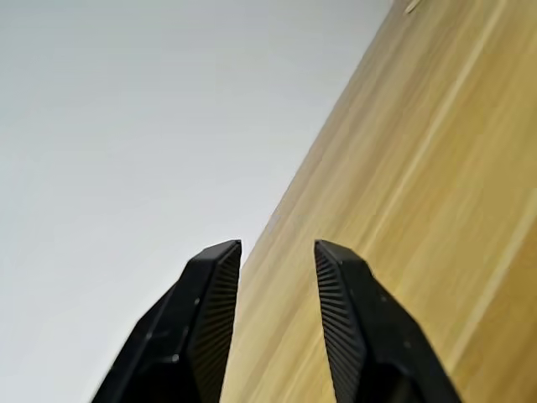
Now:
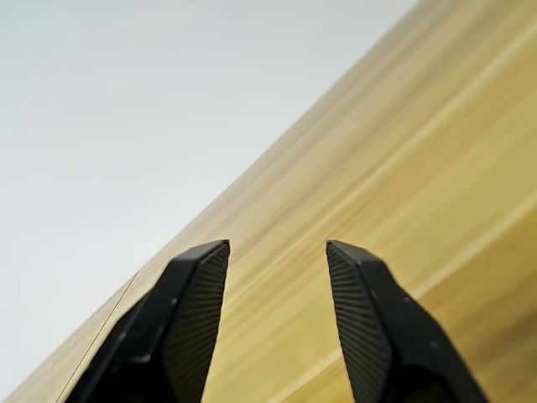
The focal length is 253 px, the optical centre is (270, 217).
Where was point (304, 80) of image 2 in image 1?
[288, 155]
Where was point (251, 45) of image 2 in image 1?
[236, 145]
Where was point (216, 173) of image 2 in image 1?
hidden
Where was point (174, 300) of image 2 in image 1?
on the gripper
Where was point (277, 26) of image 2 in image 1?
[252, 124]
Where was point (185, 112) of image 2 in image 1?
[194, 215]
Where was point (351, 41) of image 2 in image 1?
[316, 114]
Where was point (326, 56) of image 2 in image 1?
[300, 132]
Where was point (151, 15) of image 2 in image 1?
[149, 149]
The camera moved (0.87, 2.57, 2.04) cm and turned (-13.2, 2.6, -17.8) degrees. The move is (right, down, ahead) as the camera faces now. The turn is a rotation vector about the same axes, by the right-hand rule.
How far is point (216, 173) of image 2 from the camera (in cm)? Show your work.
In image 1: hidden, so can't triangulate
Depth ≈ 57.3 cm
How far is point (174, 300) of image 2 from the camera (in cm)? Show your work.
In image 1: it moves with the camera, so can't triangulate
Depth ≈ 6.1 cm
